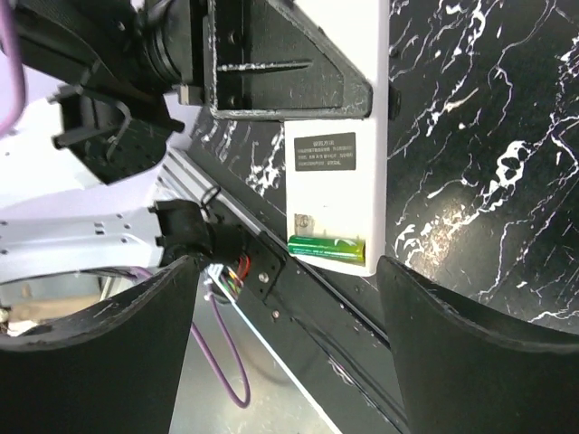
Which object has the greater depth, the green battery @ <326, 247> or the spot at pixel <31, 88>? the spot at pixel <31, 88>
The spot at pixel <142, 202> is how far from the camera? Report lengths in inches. about 30.3 in
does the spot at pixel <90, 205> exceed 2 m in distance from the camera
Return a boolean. false
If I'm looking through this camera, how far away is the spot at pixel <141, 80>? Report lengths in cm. about 24.4 cm
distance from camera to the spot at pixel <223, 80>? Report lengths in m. about 0.175 m
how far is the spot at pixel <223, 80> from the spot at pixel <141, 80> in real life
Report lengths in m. about 0.102 m
